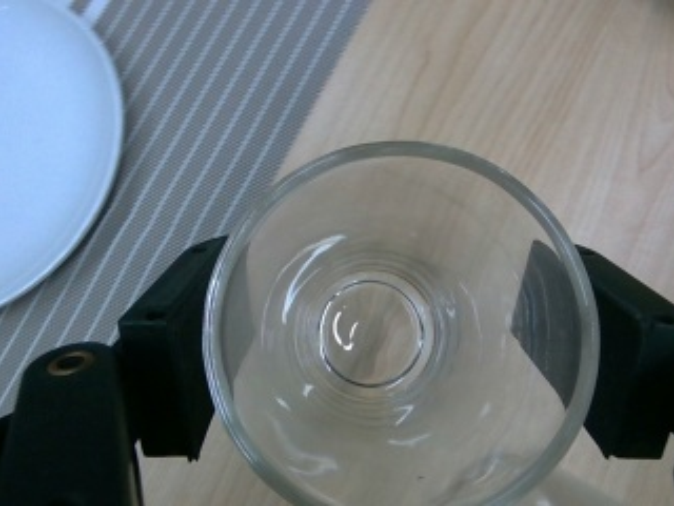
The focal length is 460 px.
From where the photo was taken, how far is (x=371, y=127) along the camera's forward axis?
0.253 m

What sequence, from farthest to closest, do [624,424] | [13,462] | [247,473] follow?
[247,473] > [624,424] > [13,462]

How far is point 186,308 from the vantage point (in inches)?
3.04

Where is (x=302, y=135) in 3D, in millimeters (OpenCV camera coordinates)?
(-19, -65, 256)

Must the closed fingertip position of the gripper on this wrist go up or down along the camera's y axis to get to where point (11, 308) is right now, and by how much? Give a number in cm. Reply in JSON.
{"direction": "down", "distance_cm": 2.3}

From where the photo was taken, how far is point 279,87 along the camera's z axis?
26.3cm

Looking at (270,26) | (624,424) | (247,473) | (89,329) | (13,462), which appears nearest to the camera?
(13,462)

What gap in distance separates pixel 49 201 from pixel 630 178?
1.030 ft

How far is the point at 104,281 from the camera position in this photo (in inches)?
9.88

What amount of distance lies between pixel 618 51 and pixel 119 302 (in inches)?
12.01

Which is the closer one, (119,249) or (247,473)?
(247,473)

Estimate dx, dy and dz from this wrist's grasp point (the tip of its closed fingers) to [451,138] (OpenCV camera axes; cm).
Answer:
(5.1, -7.0, 13.4)

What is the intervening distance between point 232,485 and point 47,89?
0.246 metres

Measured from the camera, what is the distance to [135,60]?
275mm

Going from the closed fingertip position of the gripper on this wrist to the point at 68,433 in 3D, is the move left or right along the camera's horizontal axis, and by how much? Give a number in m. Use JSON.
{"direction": "left", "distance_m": 0.044}

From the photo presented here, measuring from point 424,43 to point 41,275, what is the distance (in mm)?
243

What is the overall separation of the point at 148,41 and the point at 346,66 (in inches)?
4.82

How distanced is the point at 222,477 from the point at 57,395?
19.0 cm

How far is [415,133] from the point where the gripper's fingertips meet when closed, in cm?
15.8

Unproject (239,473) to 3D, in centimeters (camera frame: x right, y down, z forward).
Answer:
(-4.8, 10.9, 22.6)

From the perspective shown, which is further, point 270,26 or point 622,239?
point 270,26

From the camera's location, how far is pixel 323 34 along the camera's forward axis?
266 mm

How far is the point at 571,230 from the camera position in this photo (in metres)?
0.232

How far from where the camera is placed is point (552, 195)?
9.29 inches

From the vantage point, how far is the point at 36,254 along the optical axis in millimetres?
245

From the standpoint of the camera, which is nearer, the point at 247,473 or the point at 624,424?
the point at 624,424

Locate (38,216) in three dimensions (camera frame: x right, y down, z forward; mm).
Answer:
(-165, -21, 255)
